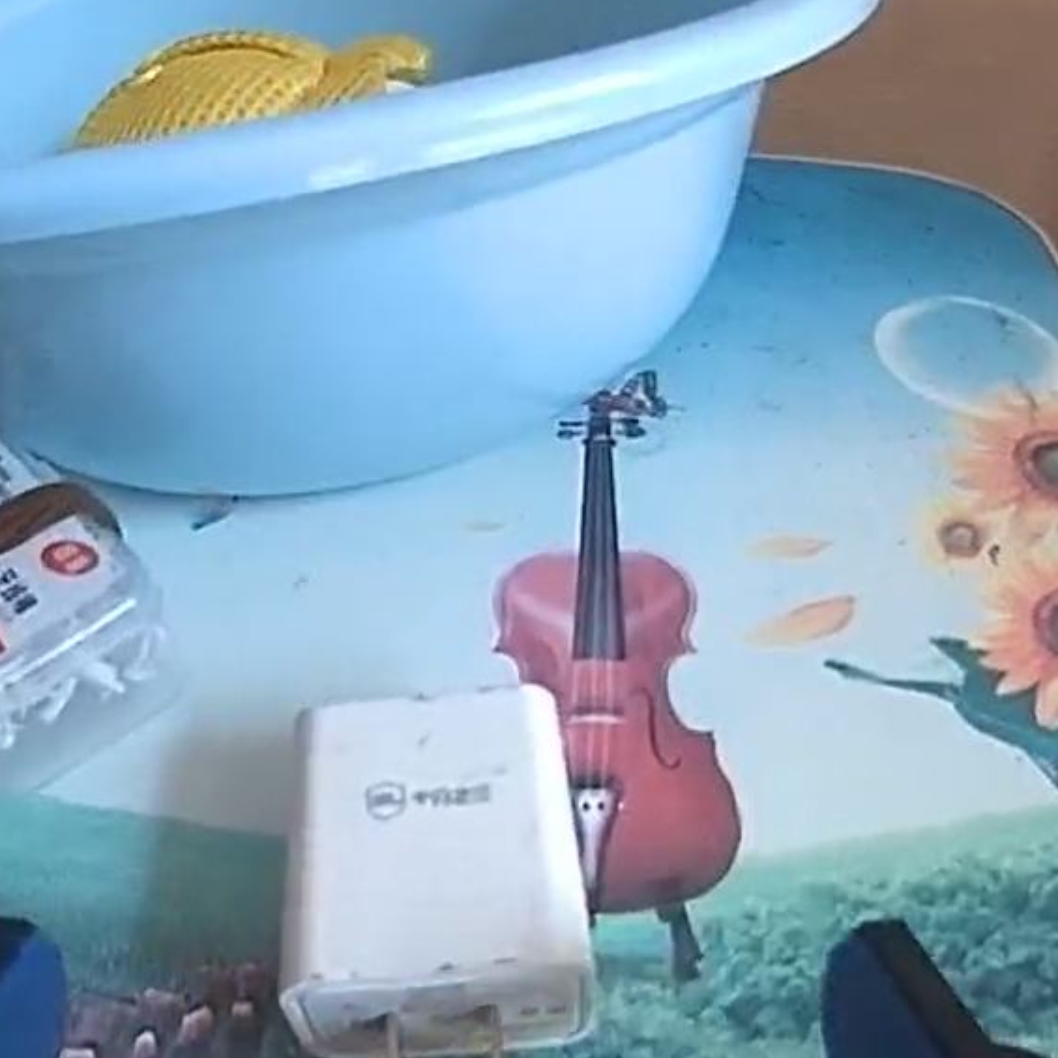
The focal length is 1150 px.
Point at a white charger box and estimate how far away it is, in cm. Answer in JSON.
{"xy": [433, 905], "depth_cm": 13.8}
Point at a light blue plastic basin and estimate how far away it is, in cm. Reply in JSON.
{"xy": [369, 287], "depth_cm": 17.4}
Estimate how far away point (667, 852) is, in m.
0.169
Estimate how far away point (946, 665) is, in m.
0.187
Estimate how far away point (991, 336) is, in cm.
25.1
